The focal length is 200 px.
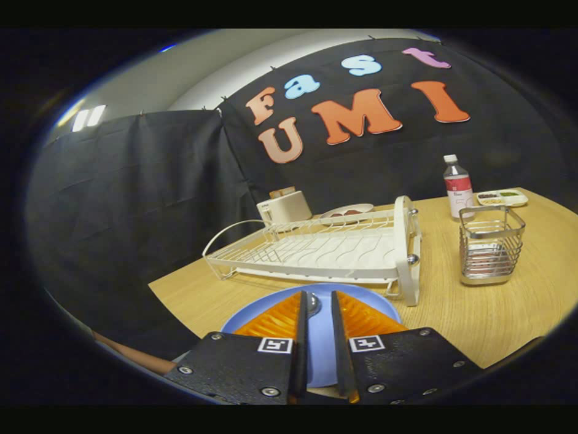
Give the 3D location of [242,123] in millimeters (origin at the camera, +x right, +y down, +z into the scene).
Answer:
(-290, -640, 1071)

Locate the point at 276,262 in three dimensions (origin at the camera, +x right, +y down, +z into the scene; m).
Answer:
(-0.032, 0.130, 0.488)

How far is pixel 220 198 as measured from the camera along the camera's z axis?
1165mm

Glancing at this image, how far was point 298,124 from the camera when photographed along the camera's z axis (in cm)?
85.3

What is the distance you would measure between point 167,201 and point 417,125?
4.016ft

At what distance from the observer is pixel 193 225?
1050 mm

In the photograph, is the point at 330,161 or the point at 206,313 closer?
the point at 206,313

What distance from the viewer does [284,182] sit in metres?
1.026

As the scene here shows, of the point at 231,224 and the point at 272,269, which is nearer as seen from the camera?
the point at 272,269

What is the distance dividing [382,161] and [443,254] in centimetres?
54.2

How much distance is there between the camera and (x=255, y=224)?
1.222 m

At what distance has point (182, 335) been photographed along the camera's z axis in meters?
0.877

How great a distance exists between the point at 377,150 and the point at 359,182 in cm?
17.0

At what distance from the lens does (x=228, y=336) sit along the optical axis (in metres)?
0.073

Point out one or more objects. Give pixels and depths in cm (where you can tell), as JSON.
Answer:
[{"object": "metal wire basket", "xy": [490, 244]}, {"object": "white dish rack", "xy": [335, 248], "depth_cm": 45.8}, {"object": "blue plate", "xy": [314, 352]}, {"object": "plastic bottle", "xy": [457, 186], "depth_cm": 31.4}, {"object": "white toaster", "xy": [284, 207], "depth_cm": 73.0}, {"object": "small white tray", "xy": [502, 197]}]

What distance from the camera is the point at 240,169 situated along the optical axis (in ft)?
3.932

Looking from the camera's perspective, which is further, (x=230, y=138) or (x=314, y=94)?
(x=230, y=138)

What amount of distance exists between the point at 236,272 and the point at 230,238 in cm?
67.9
